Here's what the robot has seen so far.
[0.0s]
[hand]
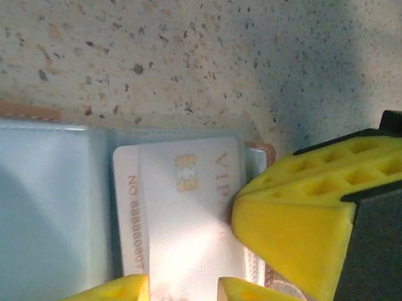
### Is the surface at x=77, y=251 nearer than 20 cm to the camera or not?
Yes.

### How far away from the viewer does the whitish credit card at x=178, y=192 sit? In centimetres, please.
11 cm.

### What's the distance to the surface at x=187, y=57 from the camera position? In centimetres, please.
12 cm.

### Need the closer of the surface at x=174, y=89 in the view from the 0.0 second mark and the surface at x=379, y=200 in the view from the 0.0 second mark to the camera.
The surface at x=379, y=200 in the view from the 0.0 second mark.

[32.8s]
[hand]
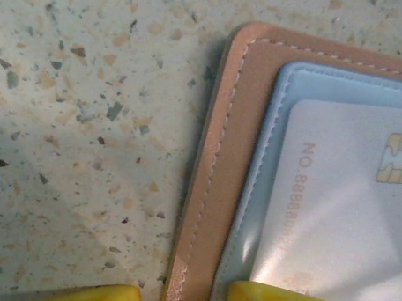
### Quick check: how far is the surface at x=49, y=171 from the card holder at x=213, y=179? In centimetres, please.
4 cm.

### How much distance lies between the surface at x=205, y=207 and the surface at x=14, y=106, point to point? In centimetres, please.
5 cm.

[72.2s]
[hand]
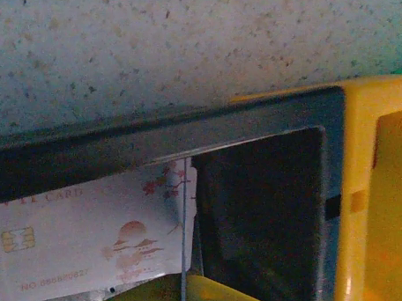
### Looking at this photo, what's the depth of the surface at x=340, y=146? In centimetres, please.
10 cm.

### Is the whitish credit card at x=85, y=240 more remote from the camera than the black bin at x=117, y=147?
Yes.

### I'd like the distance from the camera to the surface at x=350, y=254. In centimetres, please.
11 cm.

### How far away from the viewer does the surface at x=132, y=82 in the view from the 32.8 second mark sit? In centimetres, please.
7 cm.

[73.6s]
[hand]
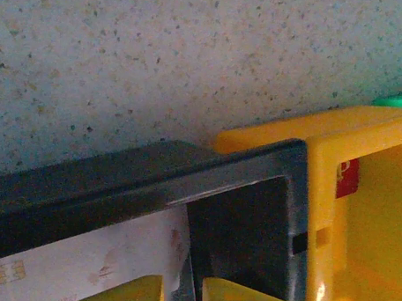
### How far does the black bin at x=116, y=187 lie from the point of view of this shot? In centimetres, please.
8 cm.

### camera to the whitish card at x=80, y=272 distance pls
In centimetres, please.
15 cm.

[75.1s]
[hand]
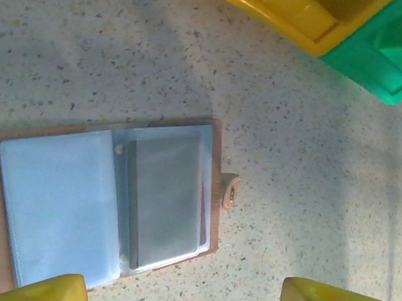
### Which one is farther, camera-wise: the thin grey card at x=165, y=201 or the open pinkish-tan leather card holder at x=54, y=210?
The thin grey card.

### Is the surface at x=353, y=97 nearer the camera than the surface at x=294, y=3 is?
No.

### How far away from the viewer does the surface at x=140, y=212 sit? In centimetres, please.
22 cm.

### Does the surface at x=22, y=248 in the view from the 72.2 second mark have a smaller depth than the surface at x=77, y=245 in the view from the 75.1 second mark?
Yes.

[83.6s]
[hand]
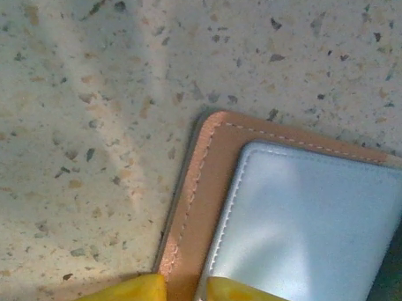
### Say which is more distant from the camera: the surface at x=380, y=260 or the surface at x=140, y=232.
The surface at x=380, y=260.

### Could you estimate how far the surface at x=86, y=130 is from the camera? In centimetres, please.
7 cm.

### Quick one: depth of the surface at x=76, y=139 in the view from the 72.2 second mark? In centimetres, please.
7 cm.

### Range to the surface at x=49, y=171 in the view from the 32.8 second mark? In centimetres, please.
7 cm.

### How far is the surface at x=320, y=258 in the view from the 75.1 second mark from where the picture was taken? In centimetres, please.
36 cm.

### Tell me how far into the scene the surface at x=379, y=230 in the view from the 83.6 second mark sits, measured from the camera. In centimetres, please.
11 cm.

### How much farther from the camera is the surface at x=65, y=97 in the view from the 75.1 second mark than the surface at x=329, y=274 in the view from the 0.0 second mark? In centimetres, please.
9 cm.

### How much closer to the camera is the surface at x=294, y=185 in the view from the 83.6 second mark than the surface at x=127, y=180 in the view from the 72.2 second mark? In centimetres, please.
5 cm.

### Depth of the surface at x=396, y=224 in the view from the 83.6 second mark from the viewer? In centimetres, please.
11 cm.

